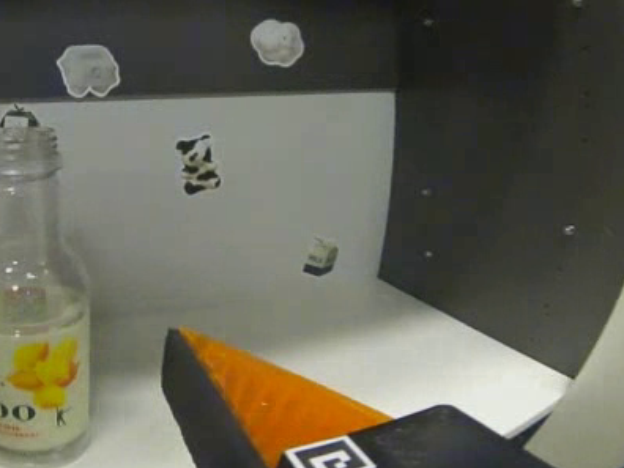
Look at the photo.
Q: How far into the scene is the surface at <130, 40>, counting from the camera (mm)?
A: It's about 326 mm away.
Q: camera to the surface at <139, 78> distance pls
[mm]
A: I'd estimate 339 mm.
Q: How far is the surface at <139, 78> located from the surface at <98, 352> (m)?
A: Somewhere around 0.238 m.
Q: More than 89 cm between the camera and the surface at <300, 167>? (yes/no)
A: no
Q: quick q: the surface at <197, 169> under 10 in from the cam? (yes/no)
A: no
